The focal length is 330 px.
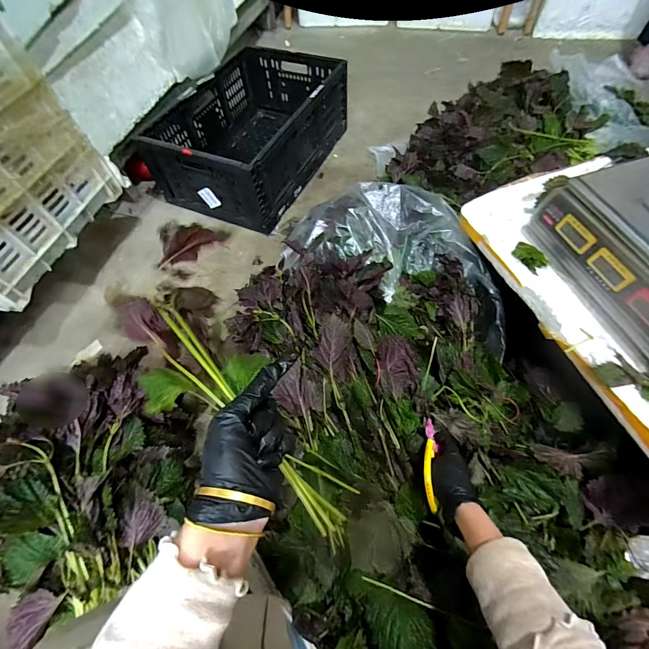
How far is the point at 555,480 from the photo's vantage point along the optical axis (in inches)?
19.98

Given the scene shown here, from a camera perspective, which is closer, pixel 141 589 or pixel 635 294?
pixel 141 589

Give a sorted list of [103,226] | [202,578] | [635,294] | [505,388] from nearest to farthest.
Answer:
[202,578]
[635,294]
[505,388]
[103,226]

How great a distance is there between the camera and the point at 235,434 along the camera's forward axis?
9.71 inches

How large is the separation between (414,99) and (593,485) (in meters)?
1.420

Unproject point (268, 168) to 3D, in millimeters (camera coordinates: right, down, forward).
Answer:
(-149, -419, 893)

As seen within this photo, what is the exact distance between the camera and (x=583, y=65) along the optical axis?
1.132 metres

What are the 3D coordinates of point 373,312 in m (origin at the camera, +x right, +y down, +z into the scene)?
(0.095, -0.024, 0.647)

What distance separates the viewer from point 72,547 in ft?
1.477

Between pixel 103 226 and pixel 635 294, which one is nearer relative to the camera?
pixel 635 294

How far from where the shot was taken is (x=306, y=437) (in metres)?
0.559

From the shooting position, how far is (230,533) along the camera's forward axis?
0.729 ft

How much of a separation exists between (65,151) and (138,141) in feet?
0.752

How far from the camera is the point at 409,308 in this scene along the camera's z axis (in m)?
0.661

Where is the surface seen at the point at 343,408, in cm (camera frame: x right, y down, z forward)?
(3.2, 14.3, 56.8)

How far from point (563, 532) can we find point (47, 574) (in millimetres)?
764

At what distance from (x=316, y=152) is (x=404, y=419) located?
950 millimetres

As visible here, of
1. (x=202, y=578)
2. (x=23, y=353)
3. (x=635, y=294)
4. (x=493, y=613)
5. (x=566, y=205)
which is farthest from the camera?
(x=23, y=353)

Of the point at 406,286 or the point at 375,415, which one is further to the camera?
the point at 406,286

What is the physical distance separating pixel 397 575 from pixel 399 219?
2.145 ft

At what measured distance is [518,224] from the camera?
2.115 ft

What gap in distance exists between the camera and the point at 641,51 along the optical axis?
4.481 ft

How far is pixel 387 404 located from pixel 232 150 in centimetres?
116.5
